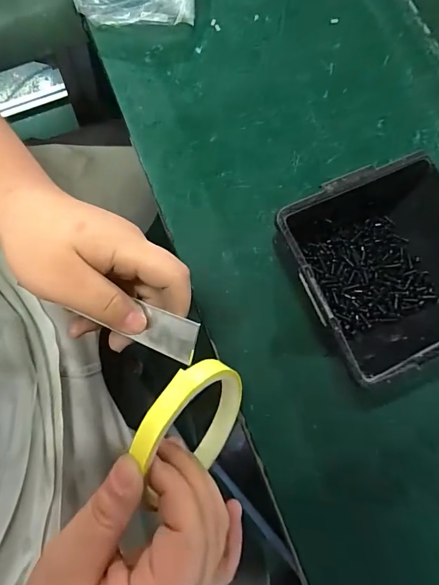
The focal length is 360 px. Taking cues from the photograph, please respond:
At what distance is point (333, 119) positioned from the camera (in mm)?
320

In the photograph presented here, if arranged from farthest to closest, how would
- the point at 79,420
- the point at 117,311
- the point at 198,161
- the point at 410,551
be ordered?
the point at 79,420, the point at 410,551, the point at 198,161, the point at 117,311

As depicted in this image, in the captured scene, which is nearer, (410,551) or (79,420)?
(410,551)

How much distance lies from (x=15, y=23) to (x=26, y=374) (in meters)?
0.324

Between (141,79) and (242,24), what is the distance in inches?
4.22

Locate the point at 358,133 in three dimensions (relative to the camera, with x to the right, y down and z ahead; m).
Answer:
(0.112, -0.142, 0.324)

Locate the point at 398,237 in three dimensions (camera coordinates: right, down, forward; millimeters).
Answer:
(130, -50, 317)

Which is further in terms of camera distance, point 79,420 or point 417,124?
point 79,420

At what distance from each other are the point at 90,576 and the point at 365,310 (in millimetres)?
237

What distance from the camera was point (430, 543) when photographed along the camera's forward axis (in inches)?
13.19

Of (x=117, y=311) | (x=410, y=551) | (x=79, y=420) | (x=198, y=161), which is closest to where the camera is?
(x=117, y=311)

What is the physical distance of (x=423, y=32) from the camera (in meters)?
0.338

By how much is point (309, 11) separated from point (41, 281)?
0.334 meters

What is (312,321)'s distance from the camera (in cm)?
31.6

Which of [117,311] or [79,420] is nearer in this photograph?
[117,311]

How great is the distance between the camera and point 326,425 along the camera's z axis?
0.315 meters

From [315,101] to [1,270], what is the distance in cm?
33.4

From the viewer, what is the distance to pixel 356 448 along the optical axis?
0.321 m

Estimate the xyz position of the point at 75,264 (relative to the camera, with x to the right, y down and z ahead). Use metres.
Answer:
(-0.080, -0.017, 0.188)

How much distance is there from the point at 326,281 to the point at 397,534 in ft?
0.597

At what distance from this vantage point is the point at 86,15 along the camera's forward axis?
0.857 ft

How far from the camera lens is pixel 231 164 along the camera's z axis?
0.985ft

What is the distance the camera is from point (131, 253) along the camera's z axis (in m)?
0.202
